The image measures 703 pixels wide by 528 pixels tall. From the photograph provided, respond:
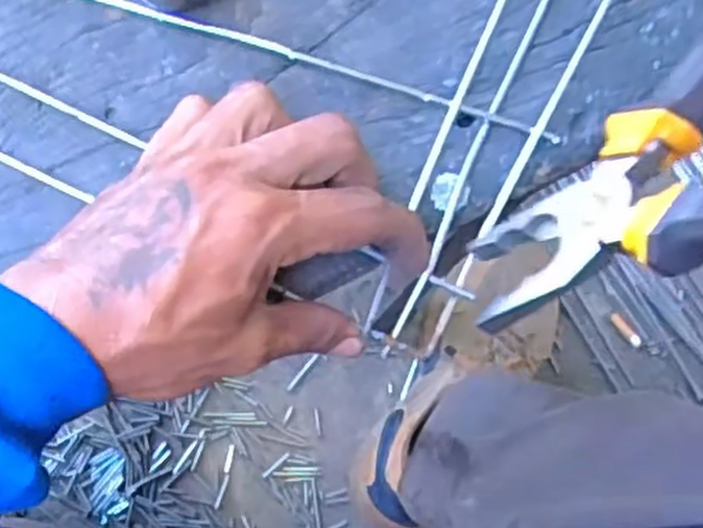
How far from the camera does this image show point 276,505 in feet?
2.280

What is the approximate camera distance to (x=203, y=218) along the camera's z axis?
0.249m

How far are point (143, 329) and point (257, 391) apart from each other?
0.473 meters

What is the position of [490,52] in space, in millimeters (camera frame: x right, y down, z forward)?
(53, -85, 349)

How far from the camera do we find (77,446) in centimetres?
65.1

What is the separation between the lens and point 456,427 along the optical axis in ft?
1.958

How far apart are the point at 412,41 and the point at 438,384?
1.210 ft

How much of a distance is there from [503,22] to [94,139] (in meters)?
0.175

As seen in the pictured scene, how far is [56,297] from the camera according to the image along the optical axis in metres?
0.232

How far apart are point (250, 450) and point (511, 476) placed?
25.4 cm

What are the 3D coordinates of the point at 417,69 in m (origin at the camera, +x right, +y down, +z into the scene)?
(0.023, -0.079, 0.342)

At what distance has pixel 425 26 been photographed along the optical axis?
34.4 cm

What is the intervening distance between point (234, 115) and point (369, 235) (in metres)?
0.065

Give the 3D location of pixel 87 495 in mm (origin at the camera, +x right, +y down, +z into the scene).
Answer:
(-236, 208, 650)

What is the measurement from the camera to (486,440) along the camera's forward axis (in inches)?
22.20

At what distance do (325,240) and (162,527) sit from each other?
491mm

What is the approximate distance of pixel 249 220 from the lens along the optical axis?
251mm

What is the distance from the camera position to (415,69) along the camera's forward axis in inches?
13.45
